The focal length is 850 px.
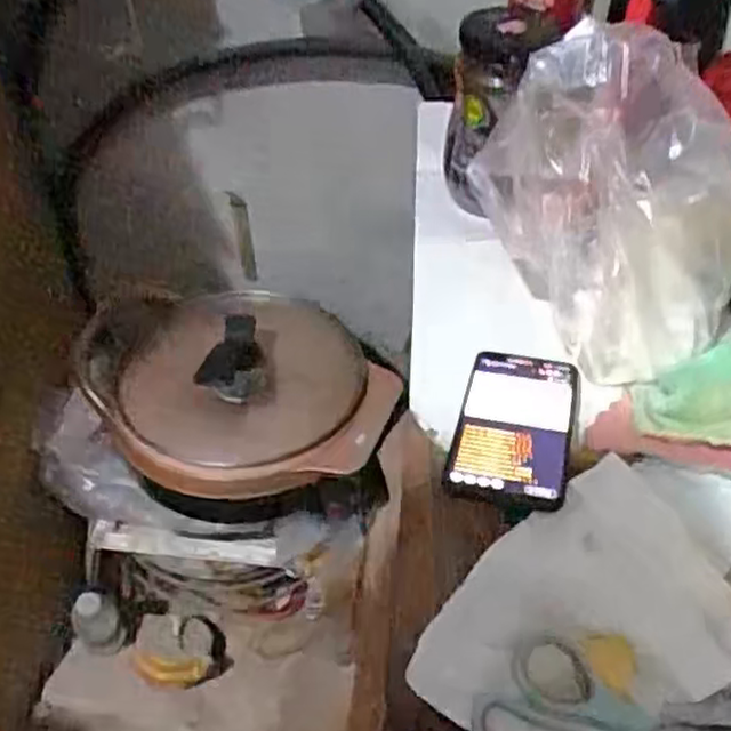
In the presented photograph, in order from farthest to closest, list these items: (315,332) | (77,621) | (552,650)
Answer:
1. (77,621)
2. (315,332)
3. (552,650)

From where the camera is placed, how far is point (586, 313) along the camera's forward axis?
53.6 centimetres

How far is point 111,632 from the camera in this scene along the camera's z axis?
49.78 inches

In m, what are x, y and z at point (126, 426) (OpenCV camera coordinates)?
(-0.280, 0.073, 1.031)

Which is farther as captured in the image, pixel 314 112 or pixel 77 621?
pixel 77 621

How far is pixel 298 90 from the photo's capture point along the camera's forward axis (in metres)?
1.06

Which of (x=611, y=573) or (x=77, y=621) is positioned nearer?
(x=611, y=573)

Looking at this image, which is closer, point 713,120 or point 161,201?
point 713,120

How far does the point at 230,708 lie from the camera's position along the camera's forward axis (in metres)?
1.26

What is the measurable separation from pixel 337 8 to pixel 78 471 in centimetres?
60.7

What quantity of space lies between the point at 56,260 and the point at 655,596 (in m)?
0.94

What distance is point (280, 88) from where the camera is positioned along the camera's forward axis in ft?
3.48

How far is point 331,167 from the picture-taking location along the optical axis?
1.11m

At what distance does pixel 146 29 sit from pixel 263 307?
355 mm

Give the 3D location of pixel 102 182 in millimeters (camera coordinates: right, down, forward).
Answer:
(-371, -258, 1264)

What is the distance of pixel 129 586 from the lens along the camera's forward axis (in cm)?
121.4

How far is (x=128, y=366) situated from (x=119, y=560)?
0.30 metres

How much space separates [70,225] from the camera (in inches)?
50.98

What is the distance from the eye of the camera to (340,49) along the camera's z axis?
97.6 cm

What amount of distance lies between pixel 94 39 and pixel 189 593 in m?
0.74

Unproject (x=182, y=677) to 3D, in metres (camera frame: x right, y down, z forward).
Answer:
(-0.273, 0.468, 1.283)

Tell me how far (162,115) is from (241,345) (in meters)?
0.34

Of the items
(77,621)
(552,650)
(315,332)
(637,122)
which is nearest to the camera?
(552,650)
